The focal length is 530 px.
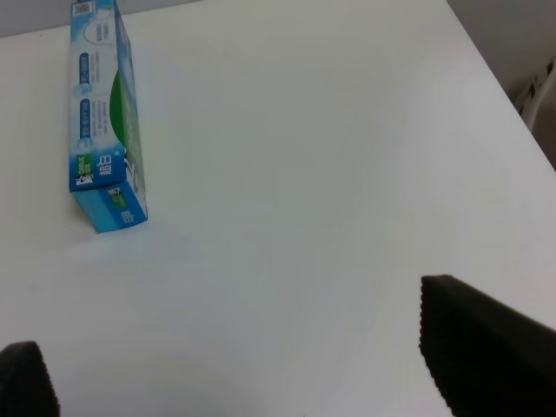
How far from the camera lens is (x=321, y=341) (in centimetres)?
33.4

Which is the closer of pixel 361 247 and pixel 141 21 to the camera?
pixel 361 247

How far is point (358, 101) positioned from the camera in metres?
0.469

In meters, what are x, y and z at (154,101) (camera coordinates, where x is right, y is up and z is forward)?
(-0.112, 0.096, 0.472)

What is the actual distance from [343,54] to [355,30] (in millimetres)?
39

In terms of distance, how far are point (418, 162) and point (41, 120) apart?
0.319 m

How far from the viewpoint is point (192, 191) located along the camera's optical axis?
409mm

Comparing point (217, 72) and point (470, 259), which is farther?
point (217, 72)

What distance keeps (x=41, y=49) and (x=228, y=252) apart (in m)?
0.306

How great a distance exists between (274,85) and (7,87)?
0.242 metres

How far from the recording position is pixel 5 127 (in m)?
0.453

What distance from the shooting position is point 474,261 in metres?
0.368

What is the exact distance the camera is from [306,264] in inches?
14.49

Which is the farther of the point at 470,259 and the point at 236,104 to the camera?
the point at 236,104

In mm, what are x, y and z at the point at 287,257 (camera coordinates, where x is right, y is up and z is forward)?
(6, -34, 372)

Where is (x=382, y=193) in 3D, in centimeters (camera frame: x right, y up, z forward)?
(7.9, 1.2, 40.6)

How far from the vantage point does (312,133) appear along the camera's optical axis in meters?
0.446

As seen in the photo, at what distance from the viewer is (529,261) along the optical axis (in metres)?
0.368

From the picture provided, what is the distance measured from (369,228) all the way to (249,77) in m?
0.195

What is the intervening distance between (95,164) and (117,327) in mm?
110

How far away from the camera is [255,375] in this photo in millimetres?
321
